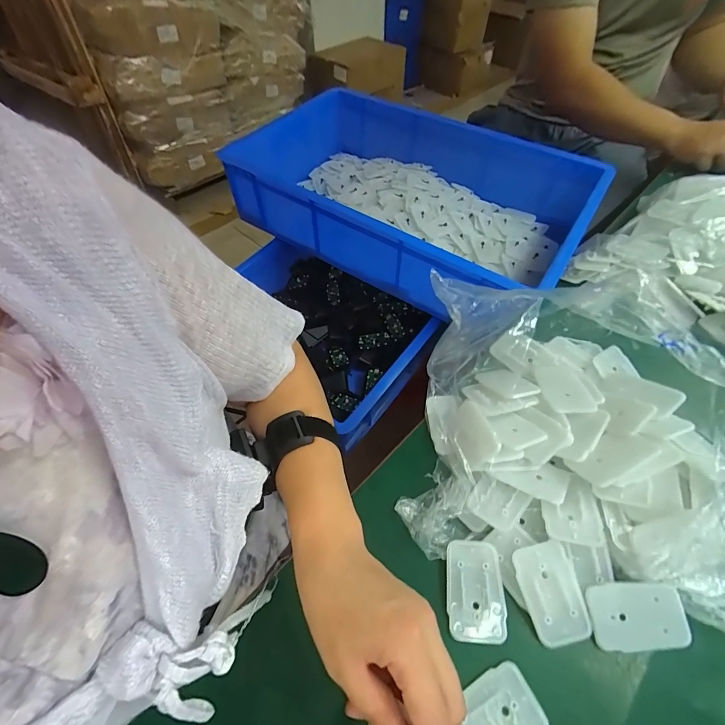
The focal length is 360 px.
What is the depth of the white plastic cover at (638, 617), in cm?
27.4
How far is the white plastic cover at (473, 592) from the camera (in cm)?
29.4
